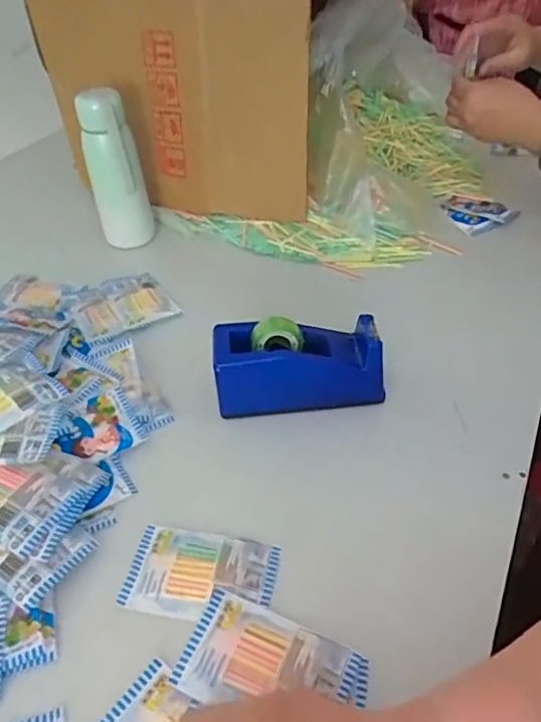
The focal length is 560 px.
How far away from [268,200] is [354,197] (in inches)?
4.75

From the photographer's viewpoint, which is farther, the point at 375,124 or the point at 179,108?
the point at 375,124

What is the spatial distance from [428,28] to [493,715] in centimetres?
151.6

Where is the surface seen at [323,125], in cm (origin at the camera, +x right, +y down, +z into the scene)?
(6.3, -28.2, 67.4)

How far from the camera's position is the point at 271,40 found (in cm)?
58.9

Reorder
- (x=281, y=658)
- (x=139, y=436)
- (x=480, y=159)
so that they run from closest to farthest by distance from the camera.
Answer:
1. (x=281, y=658)
2. (x=139, y=436)
3. (x=480, y=159)

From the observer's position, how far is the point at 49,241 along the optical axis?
0.881 meters

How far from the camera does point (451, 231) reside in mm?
717

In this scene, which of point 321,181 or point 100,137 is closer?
point 100,137

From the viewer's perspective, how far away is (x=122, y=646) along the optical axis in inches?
14.47

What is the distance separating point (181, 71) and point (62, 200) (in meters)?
0.299

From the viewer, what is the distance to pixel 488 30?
2.245 feet

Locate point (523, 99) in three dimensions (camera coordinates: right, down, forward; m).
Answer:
(0.305, -0.315, 0.680)

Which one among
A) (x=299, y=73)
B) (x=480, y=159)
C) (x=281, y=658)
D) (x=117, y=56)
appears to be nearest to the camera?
(x=281, y=658)

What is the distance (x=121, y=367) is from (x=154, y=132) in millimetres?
339

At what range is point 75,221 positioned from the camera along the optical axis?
34.02 inches

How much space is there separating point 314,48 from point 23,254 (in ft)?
1.756

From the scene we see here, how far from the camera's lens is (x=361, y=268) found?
67.8 cm

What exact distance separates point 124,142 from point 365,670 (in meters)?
0.581

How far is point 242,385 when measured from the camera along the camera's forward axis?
482 millimetres

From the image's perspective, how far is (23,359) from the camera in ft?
1.652

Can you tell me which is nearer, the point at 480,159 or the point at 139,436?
the point at 139,436

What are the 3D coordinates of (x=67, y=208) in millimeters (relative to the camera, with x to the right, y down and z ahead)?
(-306, -230, 853)
